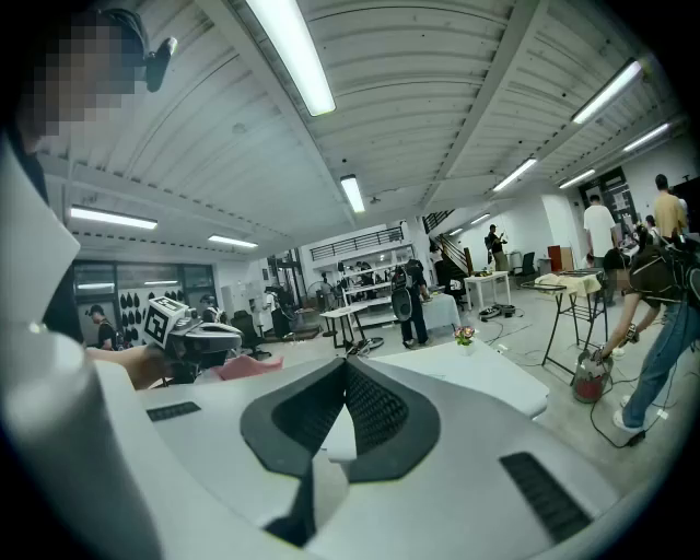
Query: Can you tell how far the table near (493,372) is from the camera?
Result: 0.51 metres
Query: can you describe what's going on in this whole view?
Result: it's a fisheye view of a big bright workshop-like room with a ribbed white ceiling and long strip lights. several people are standing or working around tables, and someone on the right is bending down towards something on the floor. a pair of dark gripper jaws is in the foreground, with a white table just past it.
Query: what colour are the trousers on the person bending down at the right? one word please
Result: blue
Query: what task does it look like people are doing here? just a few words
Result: handling objects with hand-held grippers, it seems
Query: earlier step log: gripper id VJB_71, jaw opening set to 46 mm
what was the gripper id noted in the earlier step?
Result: the gripper id was VJB_71.
